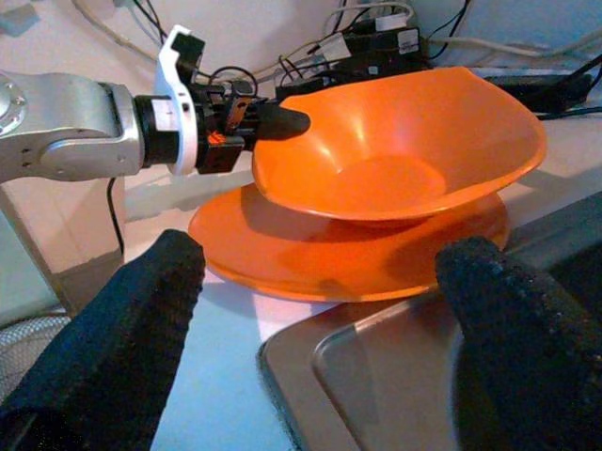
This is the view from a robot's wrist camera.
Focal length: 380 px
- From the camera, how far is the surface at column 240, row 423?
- approximately 165mm
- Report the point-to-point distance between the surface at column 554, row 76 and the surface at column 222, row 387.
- approximately 517mm
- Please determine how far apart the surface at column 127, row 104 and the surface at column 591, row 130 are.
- approximately 434mm
